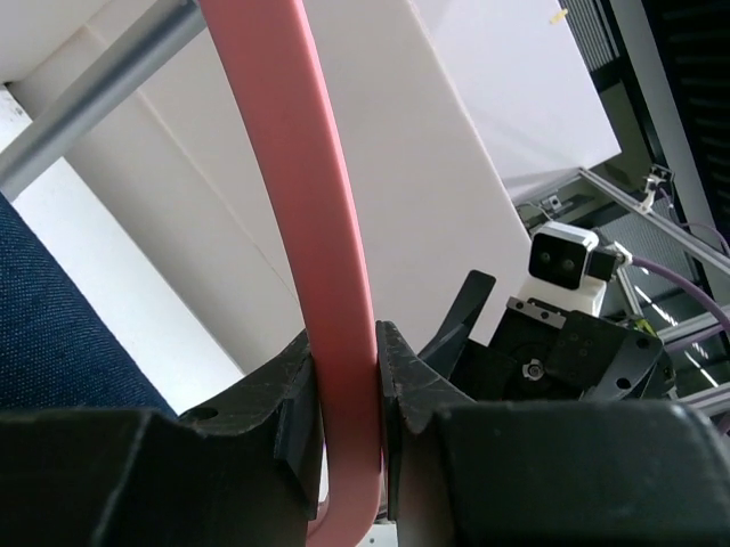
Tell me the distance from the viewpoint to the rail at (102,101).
Approximately 249 mm.
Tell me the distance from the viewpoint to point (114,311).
Approximately 624 mm.
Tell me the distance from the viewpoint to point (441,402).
Approximately 79 mm.
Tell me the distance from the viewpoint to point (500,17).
Approximately 1719 mm.
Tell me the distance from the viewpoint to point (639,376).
Approximately 270 mm.
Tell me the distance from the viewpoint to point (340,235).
Approximately 92 mm.
